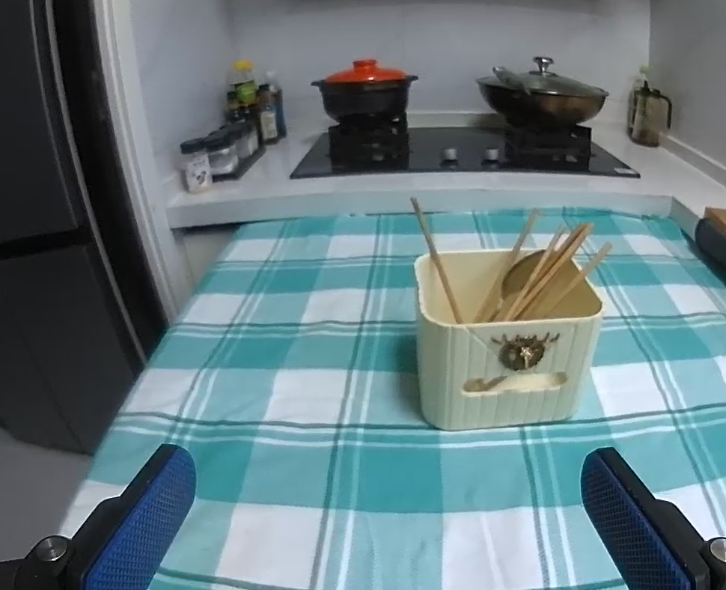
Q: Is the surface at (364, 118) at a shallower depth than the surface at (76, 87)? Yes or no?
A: no
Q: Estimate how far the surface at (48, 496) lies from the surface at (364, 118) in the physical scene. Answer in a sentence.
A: The vector from the surface at (364, 118) to the surface at (48, 496) has a length of 1.493m.
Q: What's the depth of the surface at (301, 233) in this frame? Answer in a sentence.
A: The range from the camera to the surface at (301, 233) is 0.814m.
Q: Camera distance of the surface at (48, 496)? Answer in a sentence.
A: The camera depth at the surface at (48, 496) is 1.159m.
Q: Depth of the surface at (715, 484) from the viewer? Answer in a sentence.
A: Along the camera's viewing axis, the surface at (715, 484) is 0.309m out.
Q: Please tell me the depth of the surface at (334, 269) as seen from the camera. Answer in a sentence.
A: The camera sees the surface at (334, 269) at a depth of 0.704m.
